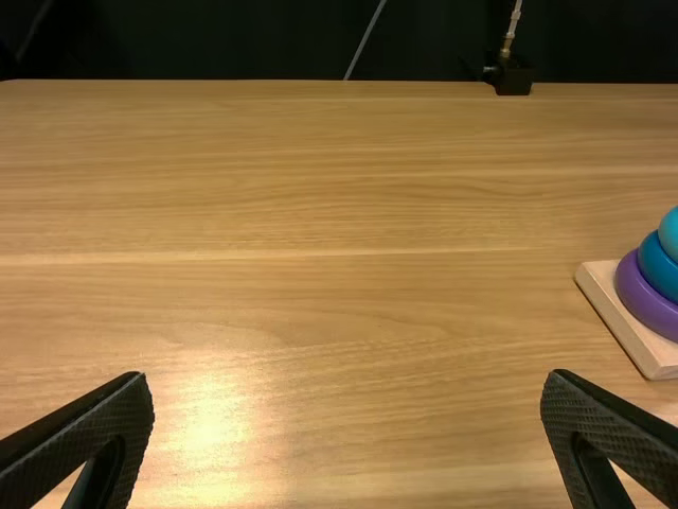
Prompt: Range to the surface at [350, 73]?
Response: about 23.3in

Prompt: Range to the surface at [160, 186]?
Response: about 14.6in

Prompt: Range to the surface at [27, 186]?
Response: about 14.4in

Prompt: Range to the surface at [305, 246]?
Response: about 12.5in

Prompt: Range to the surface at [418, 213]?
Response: about 13.9in

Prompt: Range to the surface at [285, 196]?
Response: about 14.4in

